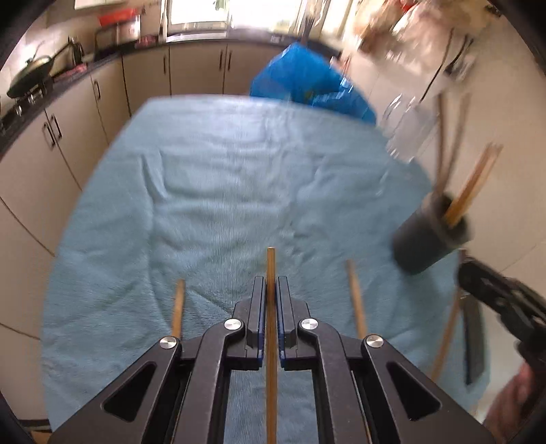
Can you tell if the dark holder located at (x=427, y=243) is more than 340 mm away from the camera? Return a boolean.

False

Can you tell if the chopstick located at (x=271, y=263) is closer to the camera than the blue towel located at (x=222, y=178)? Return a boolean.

True

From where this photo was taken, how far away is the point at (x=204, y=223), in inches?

9.0 in.

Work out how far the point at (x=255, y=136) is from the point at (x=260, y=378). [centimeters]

35.0 cm.

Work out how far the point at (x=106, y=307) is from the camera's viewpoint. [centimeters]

15.1 cm.

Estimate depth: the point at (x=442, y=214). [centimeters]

17.5 cm.

